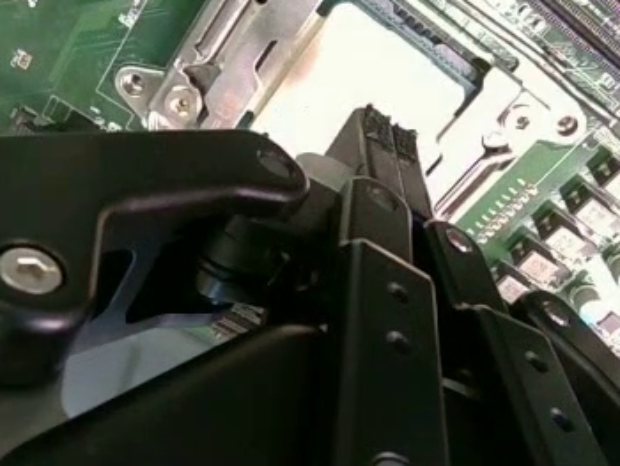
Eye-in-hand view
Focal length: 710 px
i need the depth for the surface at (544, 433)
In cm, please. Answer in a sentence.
The surface at (544, 433) has a depth from the camera of 8.5 centimetres.

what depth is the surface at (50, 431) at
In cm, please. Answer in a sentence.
In camera coordinates, the surface at (50, 431) has a depth of 6.6 centimetres.

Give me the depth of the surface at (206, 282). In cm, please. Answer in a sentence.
As far as I can tell, the surface at (206, 282) is 11.5 centimetres from the camera.

